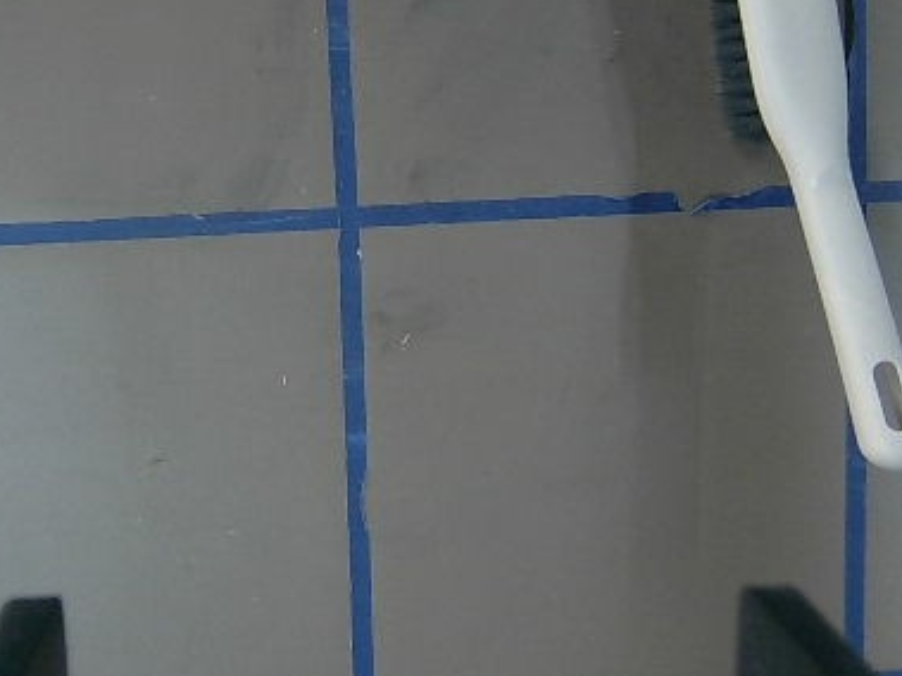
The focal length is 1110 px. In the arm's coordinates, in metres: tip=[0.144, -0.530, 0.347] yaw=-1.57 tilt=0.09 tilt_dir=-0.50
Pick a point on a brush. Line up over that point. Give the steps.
Brush: pixel (781, 67)
Where the gripper would land: (314, 330)
Error right in the image ≈ 0.194 m
Error up in the image ≈ 0.110 m
Image right, in the arm's axes = (cos(yaw), sin(yaw)) = (cos(-1.57), sin(-1.57)) = (0.001, -1.000)
Image up, in the arm's axes = (-sin(yaw), cos(yaw)) = (1.000, 0.001)
Move = error right * image right + error up * image up = 0.194 * (0.001, -1.000) + 0.110 * (1.000, 0.001) = (0.110, -0.194) m
New position = tip + move = (0.144, -0.530) + (0.110, -0.194) = (0.254, -0.724) m
Length of the move = sqrt(0.110^2 + (-0.194)^2) = 0.223 m
Lined up before the move (within 0.02 m)? 0.223 >= 0.02, so no
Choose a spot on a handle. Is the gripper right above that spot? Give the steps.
Handle: pixel (872, 365)
Where the gripper would land: (314, 330)
Error right in the image ≈ 0.223 m
Error up in the image ≈ -0.013 m
Image right, in the arm's axes = (cos(yaw), sin(yaw)) = (cos(-1.57), sin(-1.57)) = (0.001, -1.000)
Image up, in the arm's axes = (-sin(yaw), cos(yaw)) = (1.000, 0.001)
Move = error right * image right + error up * image up = 0.223 * (0.001, -1.000) + (-0.013) * (1.000, 0.001) = (-0.013, -0.223) m
New position = tip + move = (0.144, -0.530) + (-0.013, -0.223) = (0.131, -0.753) m
Length of the move = sqrt((-0.013)^2 + (-0.223)^2) = 0.223 m
Lined up (within 0.02 m)? 0.223 >= 0.02, so no
